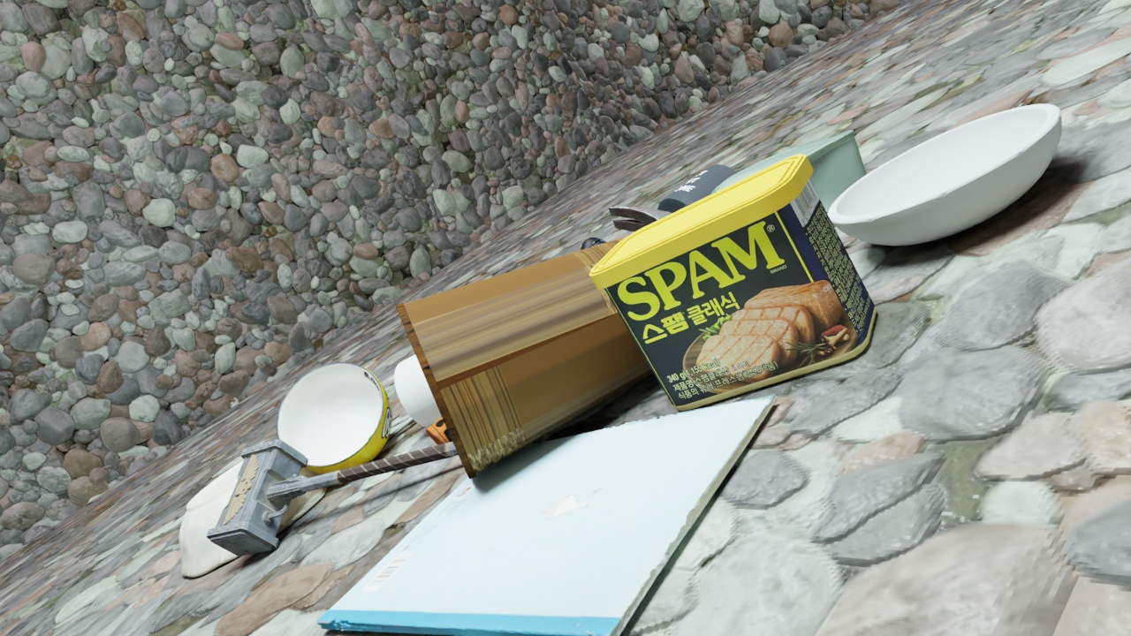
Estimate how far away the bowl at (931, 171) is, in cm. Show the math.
Opposite edges: (832, 224), (1060, 110)
Physical size ≈ 16.9 cm
Size in pixels = √((1060 - 832)² + (224 - 110)²) = 255 px
Focal length ≈ 810 px
Depth = focal length · physical size / size in pixels = 810 · 16.9 / 255 = 53.7 cm
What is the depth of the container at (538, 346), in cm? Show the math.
Opposite edges: (431, 394), (631, 334)
Physical size ≈ 15.0 cm
Size in pixels = √((631 - 431)² + (394 - 334)²) = 209 px
Depth = focal length · physical size / size in pixels = 810 · 15.0 / 209 = 58.1 cm
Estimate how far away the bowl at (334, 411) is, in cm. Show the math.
Opposite edges: (277, 418), (391, 418)
Physical size ≈ 11.9 cm
Size in pixels = 391 - 277 = 114 px
Depth = focal length · physical size / size in pixels = 810 · 11.9 / 114 = 84.6 cm
